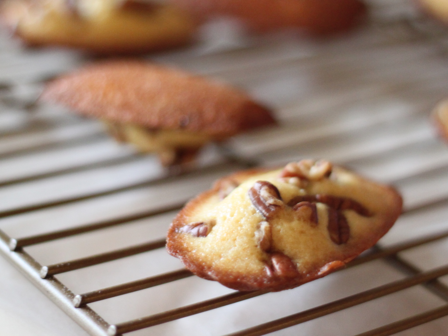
Order the spot at pixel column 148, row 109 and the spot at pixel column 343, row 241 by distance to the camera: which is closest?
Answer: spot at pixel column 343, row 241
Order the pecan piece near column 332, row 203 and the spot at pixel column 88, row 30 by distance to the camera: which is closest?
Answer: pecan piece near column 332, row 203
I need to know if the spot at pixel column 42, row 221 is closer than 5 in to the camera. (Y/N)
Answer: N
